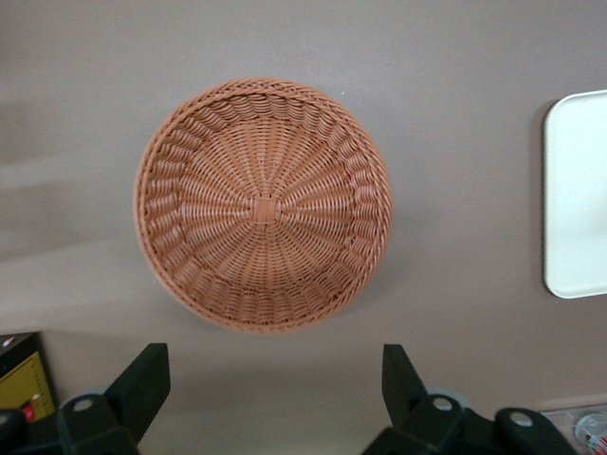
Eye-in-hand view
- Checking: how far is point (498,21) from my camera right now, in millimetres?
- 431 mm
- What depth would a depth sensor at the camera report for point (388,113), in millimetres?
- 449 mm
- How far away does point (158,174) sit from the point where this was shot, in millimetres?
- 421 mm
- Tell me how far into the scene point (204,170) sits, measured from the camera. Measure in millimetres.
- 450 mm
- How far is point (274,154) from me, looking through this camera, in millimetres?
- 445 mm
